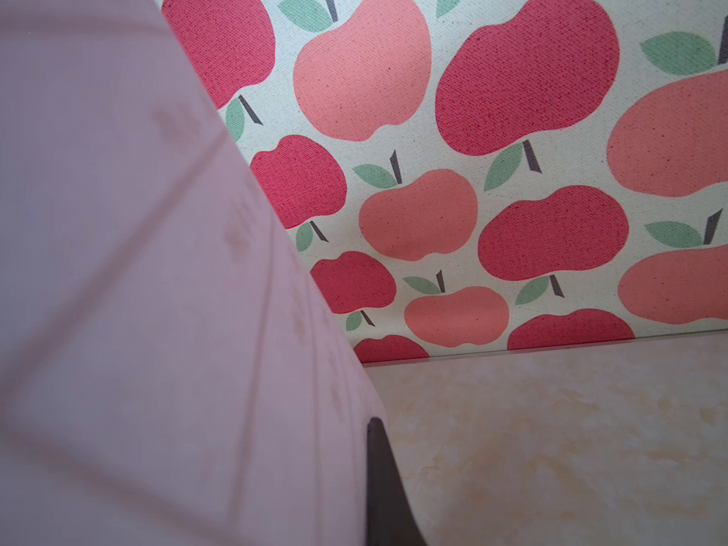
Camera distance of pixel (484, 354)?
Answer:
Approx. 57.7 centimeters.
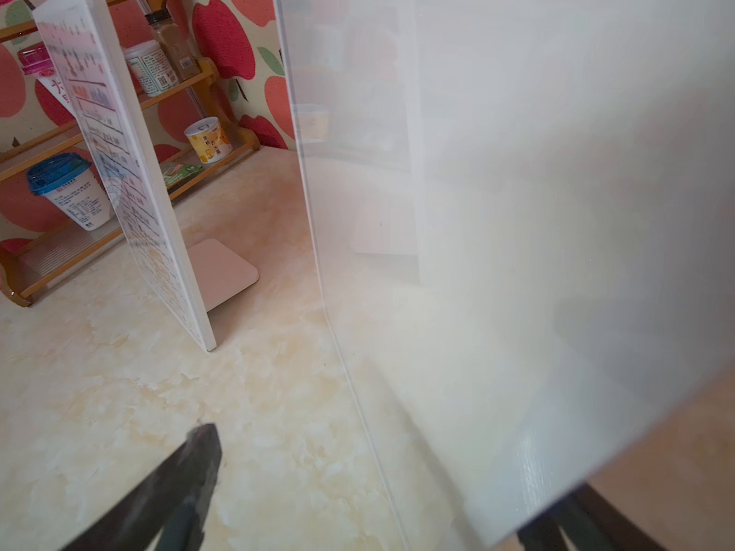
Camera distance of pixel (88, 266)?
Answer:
Approx. 52.5 centimeters.
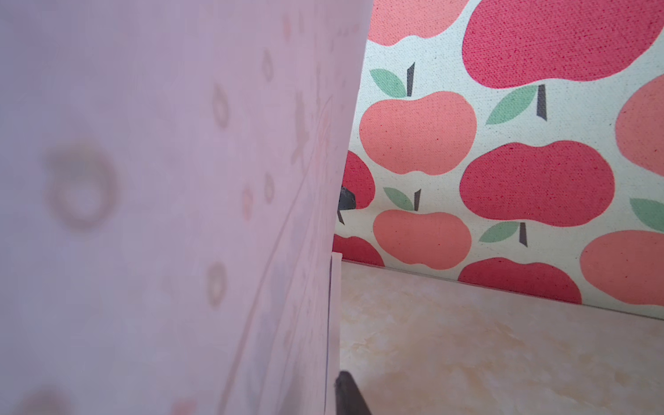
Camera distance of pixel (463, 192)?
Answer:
Approx. 54.1 centimeters.
